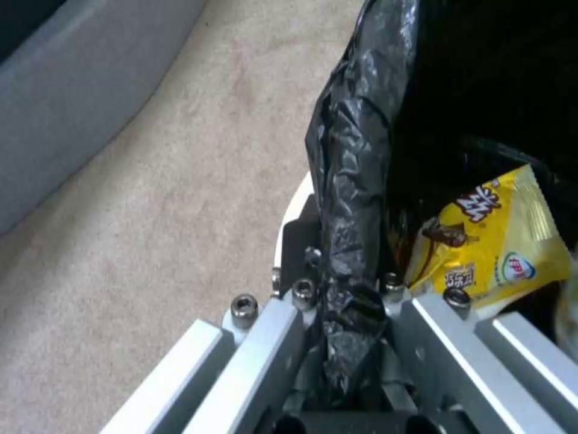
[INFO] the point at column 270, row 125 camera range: 21.9 in.
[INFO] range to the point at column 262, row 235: 17.9 in.
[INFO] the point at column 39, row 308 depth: 17.4 in.
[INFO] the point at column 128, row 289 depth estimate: 17.4 in.
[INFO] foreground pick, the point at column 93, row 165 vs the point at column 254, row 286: The point at column 254, row 286.
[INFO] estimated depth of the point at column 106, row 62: 20.7 in.
